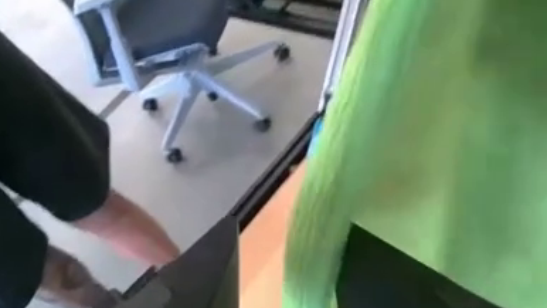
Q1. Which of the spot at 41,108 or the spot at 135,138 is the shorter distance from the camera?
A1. The spot at 41,108.

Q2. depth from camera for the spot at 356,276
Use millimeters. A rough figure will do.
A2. 92 mm.

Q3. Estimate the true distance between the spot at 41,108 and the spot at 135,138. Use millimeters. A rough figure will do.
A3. 1408 mm.

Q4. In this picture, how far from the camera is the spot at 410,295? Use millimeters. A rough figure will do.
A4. 75 mm.

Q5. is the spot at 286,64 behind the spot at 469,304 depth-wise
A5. Yes.

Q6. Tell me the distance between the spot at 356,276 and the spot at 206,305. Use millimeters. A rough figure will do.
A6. 35 mm.

